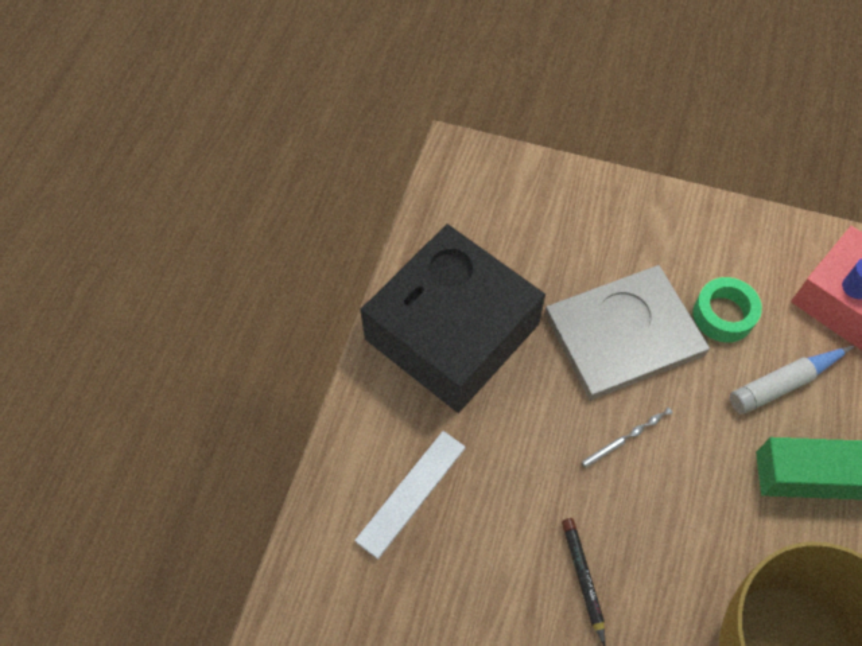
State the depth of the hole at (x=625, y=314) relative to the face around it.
about 4 millimetres

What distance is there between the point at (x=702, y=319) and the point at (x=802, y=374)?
about 84 millimetres

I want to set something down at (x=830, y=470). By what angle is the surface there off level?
about 0 deg

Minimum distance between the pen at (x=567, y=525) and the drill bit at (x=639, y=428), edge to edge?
about 40 millimetres

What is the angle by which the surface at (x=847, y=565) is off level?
about 86 deg

